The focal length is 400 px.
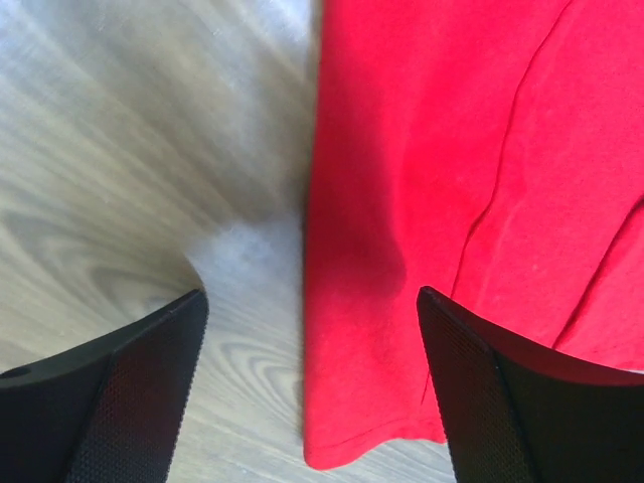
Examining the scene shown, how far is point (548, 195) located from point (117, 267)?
0.18 metres

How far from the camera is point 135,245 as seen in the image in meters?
0.13

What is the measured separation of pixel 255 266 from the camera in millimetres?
152

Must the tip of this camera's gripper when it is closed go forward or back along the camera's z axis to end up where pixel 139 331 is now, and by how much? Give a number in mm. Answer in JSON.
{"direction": "back", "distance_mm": 47}

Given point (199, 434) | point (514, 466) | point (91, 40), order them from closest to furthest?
point (514, 466), point (91, 40), point (199, 434)

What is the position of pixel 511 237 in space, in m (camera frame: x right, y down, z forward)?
(0.087, -0.003, 0.182)

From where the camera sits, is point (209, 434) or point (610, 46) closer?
point (610, 46)

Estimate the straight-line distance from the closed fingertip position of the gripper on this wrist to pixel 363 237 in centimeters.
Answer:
3.1

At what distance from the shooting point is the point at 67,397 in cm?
7.1

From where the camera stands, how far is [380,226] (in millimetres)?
153

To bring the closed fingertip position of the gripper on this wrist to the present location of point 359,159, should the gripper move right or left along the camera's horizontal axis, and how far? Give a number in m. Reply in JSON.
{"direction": "right", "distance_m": 0.018}

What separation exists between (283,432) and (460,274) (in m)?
0.13

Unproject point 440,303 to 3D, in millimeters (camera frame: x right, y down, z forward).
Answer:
(36, 19, 124)

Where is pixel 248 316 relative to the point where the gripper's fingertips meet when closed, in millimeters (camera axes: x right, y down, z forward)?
(-26, 11, 15)

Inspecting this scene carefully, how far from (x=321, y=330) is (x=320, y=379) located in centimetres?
3.1

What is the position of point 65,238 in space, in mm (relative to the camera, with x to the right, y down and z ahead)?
(-83, -1, 125)

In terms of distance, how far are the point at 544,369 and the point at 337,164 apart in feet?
0.29

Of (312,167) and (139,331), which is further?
(312,167)

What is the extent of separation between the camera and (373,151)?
0.445ft

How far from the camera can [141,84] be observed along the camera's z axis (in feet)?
0.35

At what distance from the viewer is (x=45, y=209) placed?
11.8cm

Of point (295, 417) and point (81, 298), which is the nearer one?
point (81, 298)

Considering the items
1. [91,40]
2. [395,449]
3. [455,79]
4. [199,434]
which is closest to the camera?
[91,40]

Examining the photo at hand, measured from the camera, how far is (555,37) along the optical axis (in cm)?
13.3

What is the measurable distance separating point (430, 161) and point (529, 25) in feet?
0.17

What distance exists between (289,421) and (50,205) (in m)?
0.16

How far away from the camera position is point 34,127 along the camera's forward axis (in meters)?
0.11
